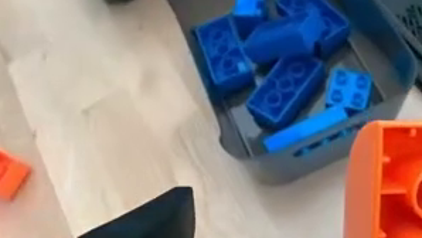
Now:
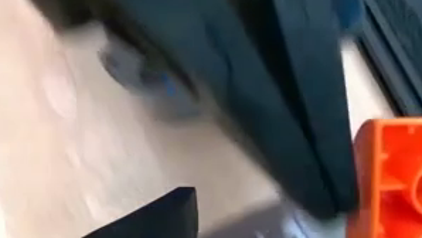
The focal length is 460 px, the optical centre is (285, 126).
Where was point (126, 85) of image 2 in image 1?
[236, 156]
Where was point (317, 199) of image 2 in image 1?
moved
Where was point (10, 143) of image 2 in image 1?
hidden
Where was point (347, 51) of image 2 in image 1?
[412, 97]
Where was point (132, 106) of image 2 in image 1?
[244, 178]
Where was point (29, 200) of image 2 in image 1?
out of view
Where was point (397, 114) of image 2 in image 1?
out of view
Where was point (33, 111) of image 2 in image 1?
hidden
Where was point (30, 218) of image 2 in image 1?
out of view
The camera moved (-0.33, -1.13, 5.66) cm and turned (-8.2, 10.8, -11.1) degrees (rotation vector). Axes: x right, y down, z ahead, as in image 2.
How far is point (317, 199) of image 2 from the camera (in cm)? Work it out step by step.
Match in image 1: it moved, so can't triangulate
Depth ≈ 9.9 cm
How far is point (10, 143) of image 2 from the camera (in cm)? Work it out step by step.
Match in image 1: hidden, so can't triangulate
Depth ≈ 28.5 cm
